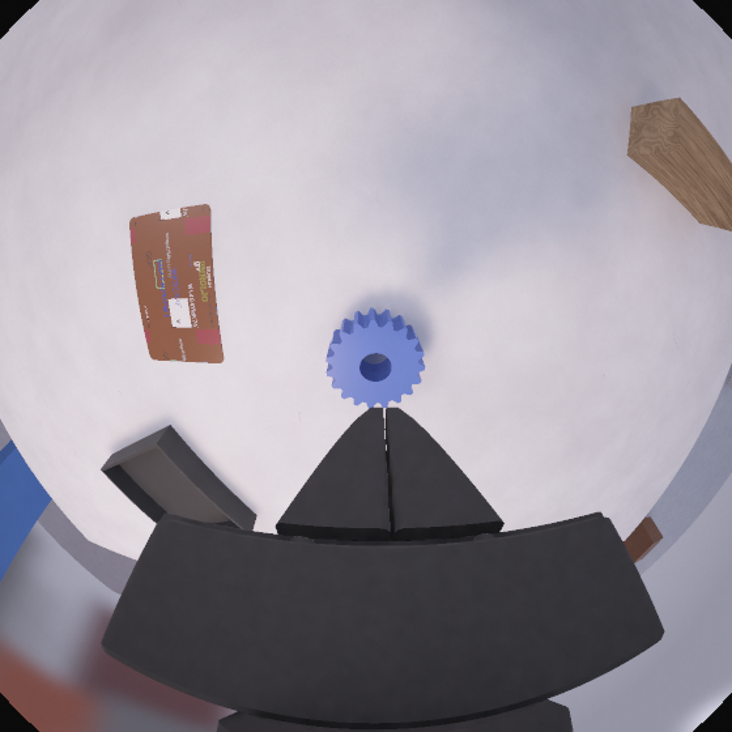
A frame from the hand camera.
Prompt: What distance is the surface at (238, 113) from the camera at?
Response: 9.8cm.

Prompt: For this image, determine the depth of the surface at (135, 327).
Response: 14.7cm.

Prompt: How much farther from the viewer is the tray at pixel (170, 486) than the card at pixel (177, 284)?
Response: 7.3cm.

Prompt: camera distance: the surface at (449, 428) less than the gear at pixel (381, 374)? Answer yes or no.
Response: No.

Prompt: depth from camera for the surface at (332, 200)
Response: 12.1cm.

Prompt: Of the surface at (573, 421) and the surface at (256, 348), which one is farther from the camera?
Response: The surface at (573, 421).

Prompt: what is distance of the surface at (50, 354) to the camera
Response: 15.3cm.

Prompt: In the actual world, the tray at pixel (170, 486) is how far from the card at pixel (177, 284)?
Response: 17.7cm.

